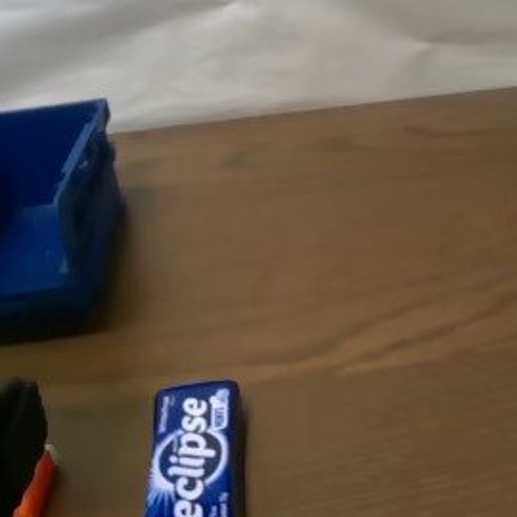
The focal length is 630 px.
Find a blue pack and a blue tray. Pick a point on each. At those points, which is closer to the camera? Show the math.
Blue pack: at (196, 491), depth ≈ 24.8 cm
Blue tray: at (8, 171), depth ≈ 46.7 cm
Comparison: 24.8 < 46.7
Closer: blue pack
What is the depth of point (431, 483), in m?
0.269
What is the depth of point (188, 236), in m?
0.445
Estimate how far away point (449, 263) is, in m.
0.400
